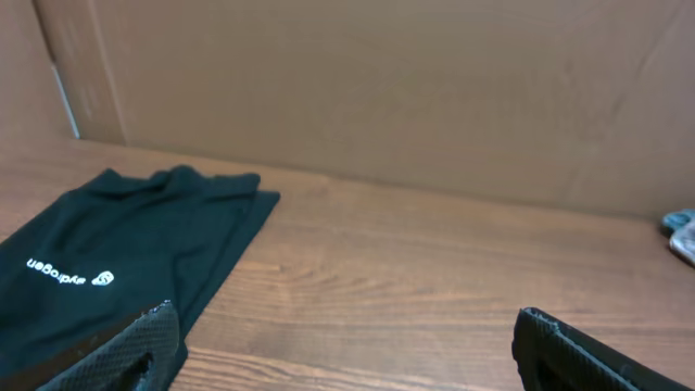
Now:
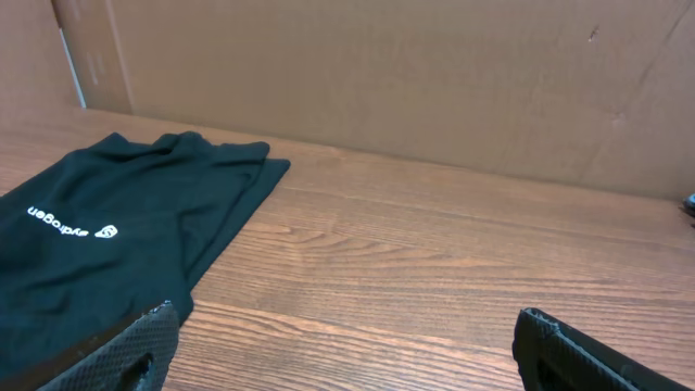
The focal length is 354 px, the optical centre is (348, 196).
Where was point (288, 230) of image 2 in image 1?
[278, 268]
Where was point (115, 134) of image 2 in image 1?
[109, 170]
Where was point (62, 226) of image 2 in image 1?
[60, 275]
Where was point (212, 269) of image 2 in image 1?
[205, 314]
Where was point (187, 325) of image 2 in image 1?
[182, 373]
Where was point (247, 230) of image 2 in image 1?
[238, 270]
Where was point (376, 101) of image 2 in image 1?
[363, 132]
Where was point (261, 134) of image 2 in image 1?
[253, 162]
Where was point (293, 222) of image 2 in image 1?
[283, 259]
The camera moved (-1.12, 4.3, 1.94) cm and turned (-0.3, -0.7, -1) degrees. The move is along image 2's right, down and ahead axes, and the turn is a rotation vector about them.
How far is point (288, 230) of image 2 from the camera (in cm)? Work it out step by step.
In image 1: (278, 268)
Lens distortion: small
Without the rotation = (278, 268) rotated by (0.3, 0.7, 1) degrees = (281, 265)
Shift in y = 265 - 230 = 35 px
Pixels from centre = 265 - 196 = 69 px
Depth = (focal length * move down - pixels from centre * move ahead) / shift = (354 * 4.3 - 69 * 1.94) / 35 = (1522.2 - 133.86) / 35 = 1388.34 / 35 = 39.7 cm
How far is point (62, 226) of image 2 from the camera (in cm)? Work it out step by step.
In image 1: (60, 275)
Lens distortion: small
Without the rotation = (60, 275) rotated by (0.3, 0.7, 1) degrees = (66, 267)
Shift in y = 267 - 226 = 41 px
Pixels from centre = 267 - 196 = 71 px
Depth = (focal length * move down - pixels from centre * move ahead) / shift = (354 * 4.3 - 71 * 1.94) / 41 = (1522.2 - 137.74) / 41 = 1384.46 / 41 = 33.8 cm
